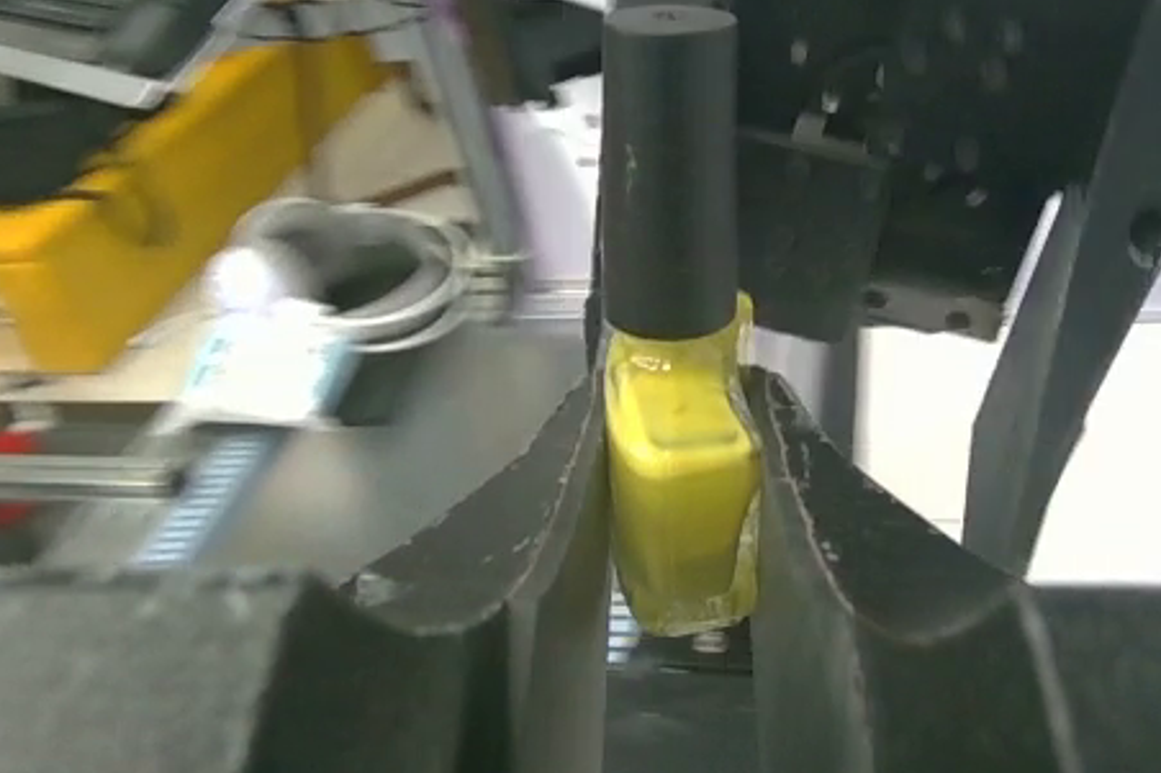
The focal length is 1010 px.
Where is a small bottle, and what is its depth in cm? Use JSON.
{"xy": [684, 460], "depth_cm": 11.2}
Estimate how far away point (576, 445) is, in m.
0.111
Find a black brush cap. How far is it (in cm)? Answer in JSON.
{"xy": [669, 55], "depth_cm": 10.6}
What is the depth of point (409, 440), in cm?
81.7
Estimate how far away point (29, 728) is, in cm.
3.2
